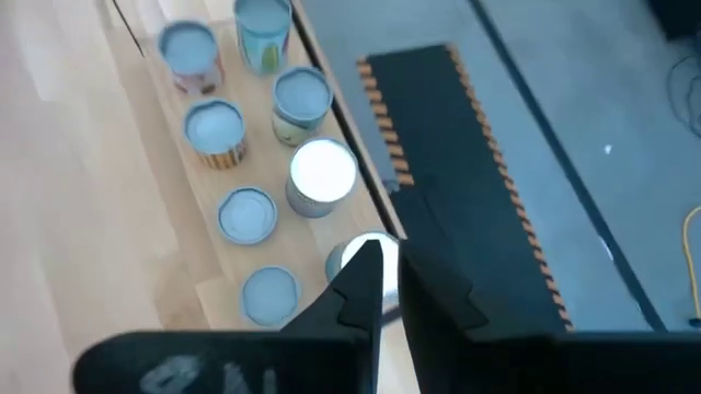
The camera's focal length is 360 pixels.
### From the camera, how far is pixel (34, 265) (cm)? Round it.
about 40 centimetres

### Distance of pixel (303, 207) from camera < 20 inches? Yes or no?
yes

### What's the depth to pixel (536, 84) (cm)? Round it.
about 176 centimetres

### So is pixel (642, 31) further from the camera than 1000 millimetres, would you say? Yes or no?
yes

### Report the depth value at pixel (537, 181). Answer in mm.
about 1627 millimetres

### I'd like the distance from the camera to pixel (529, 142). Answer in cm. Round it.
about 167 centimetres

